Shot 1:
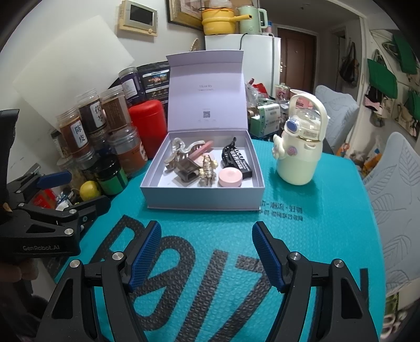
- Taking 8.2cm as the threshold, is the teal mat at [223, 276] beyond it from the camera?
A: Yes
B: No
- A: Yes
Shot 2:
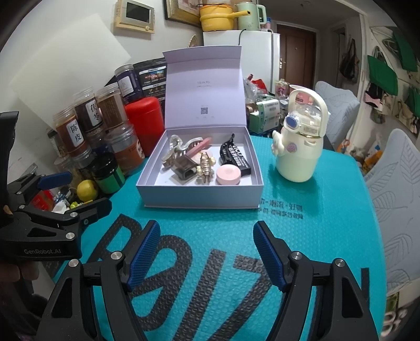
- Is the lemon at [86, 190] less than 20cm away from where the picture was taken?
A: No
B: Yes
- A: No
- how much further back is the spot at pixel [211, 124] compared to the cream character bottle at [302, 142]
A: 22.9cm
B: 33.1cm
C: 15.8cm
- C: 15.8cm
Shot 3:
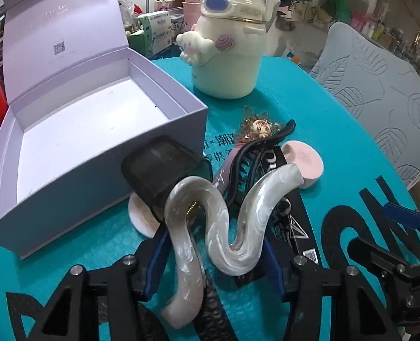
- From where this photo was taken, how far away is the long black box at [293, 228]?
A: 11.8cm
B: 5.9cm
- A: 11.8cm
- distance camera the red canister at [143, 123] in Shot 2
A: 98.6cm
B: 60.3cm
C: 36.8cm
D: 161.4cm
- C: 36.8cm
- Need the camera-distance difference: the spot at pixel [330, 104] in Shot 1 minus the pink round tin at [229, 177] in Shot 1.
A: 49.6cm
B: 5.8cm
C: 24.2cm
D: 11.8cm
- C: 24.2cm
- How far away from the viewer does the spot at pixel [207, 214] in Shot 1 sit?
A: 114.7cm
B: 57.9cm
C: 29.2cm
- C: 29.2cm
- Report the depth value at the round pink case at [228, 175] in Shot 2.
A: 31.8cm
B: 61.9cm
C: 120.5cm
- A: 31.8cm
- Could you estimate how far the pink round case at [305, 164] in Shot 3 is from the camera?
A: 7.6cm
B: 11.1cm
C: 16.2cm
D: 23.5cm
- C: 16.2cm
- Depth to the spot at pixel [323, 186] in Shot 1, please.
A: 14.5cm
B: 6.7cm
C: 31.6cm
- C: 31.6cm
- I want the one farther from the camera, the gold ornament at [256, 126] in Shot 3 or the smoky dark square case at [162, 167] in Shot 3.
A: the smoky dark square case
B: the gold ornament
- B: the gold ornament
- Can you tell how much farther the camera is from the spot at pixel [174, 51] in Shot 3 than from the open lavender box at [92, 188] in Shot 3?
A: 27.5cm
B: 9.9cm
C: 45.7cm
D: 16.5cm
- A: 27.5cm
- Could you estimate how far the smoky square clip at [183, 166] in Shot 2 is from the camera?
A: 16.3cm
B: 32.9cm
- B: 32.9cm
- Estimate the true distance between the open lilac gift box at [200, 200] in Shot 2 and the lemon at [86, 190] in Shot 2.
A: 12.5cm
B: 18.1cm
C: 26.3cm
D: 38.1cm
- C: 26.3cm
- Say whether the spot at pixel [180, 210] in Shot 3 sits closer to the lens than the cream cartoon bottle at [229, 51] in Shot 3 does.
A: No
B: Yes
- B: Yes
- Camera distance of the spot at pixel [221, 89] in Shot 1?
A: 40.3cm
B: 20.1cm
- A: 40.3cm
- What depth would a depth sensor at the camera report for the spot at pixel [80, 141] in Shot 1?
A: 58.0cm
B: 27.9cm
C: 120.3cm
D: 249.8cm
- B: 27.9cm
